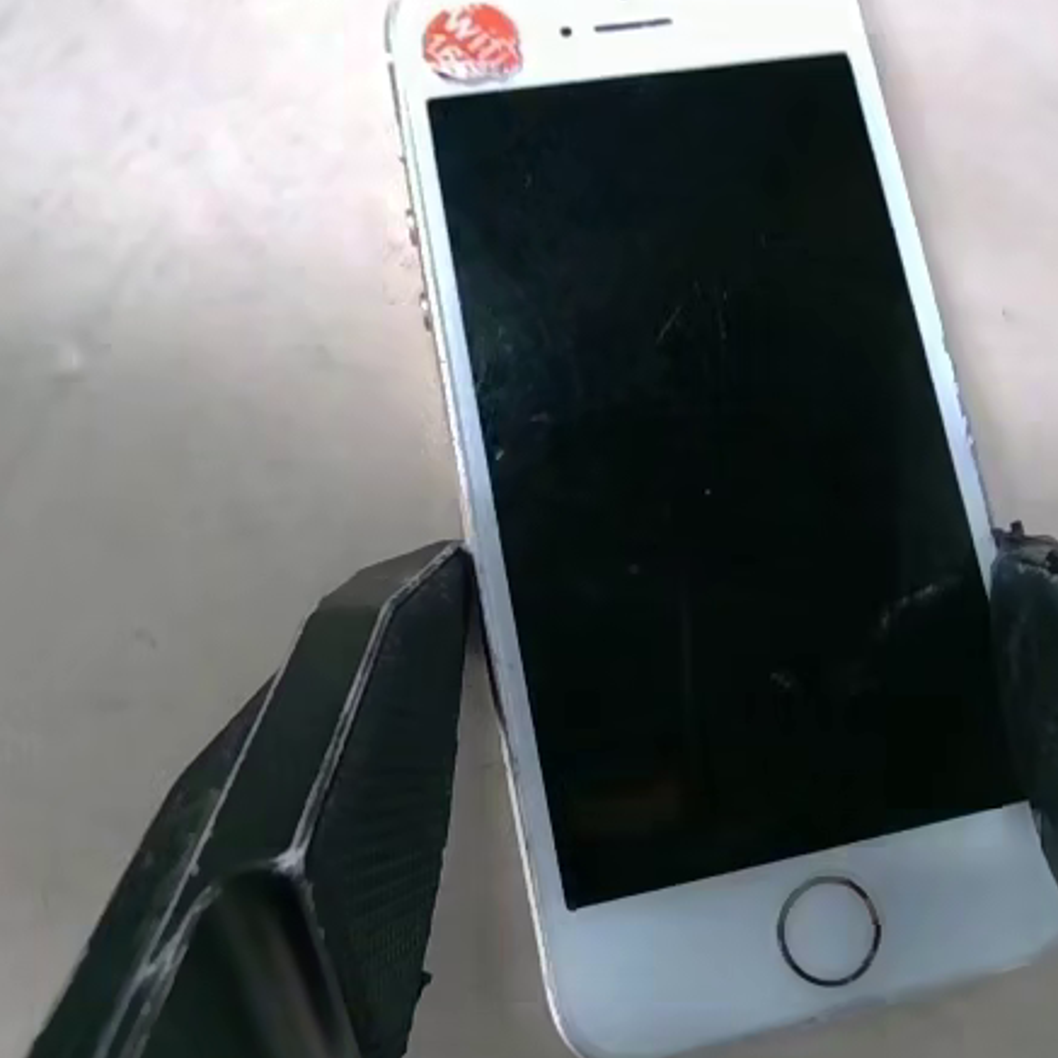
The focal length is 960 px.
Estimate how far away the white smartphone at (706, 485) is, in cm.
10.2
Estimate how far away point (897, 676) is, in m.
0.096
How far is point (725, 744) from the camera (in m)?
0.093
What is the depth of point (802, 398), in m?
0.103
